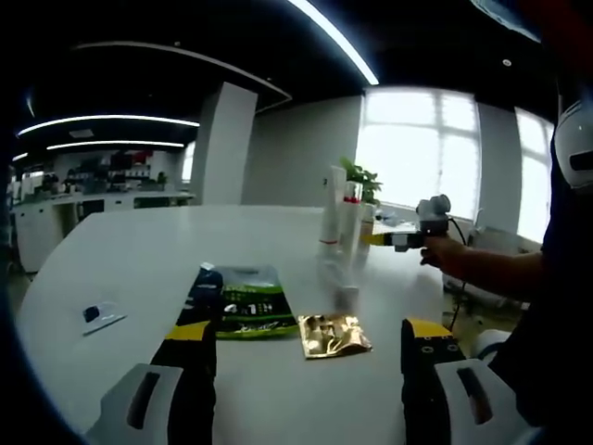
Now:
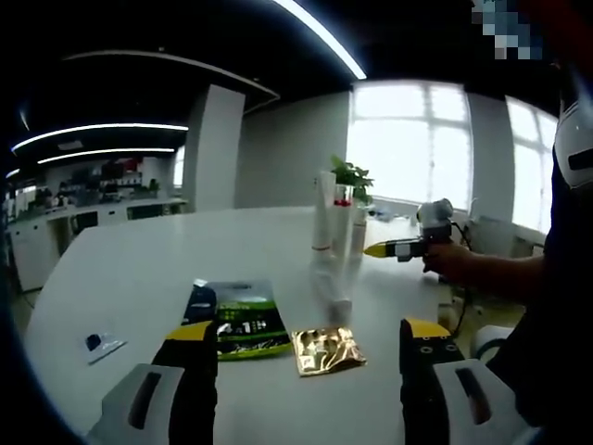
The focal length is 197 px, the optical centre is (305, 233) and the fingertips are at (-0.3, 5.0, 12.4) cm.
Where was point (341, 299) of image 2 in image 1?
[348, 287]
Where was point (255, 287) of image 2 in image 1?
[262, 273]
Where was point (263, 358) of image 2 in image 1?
[269, 338]
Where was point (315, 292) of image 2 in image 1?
[322, 280]
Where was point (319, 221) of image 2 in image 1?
[328, 214]
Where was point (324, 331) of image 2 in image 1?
[331, 317]
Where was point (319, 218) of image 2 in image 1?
[328, 212]
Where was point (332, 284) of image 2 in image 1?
[339, 272]
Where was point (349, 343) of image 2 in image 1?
[355, 329]
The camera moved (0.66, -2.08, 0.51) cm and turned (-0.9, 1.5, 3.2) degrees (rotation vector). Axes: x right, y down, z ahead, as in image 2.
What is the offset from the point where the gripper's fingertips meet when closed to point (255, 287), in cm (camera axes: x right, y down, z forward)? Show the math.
Same point in image 1: (262, 273)
Lens distortion: too large to triangulate
Depth by eye ≈ 27.8 cm
Right of the camera ≈ -7.5 cm
Down from the camera ≈ 8.0 cm
Offset = (right, down, depth) - fingertips = (-7.5, 8.0, 27.8) - (-0.3, 5.0, 12.4) = (-7.2, 3.0, 15.4) cm
Would closing now pinch that exact spot? no
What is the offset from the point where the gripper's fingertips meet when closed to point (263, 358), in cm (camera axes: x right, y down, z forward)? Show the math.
Same point in image 1: (269, 338)
Lens distortion: too large to triangulate
Depth by eye ≈ 15.2 cm
Right of the camera ≈ -3.9 cm
Down from the camera ≈ 11.5 cm
Offset = (right, down, depth) - fingertips = (-3.9, 11.5, 15.2) - (-0.3, 5.0, 12.4) = (-3.6, 6.5, 2.8) cm
Would closing now pinch that exact spot? no
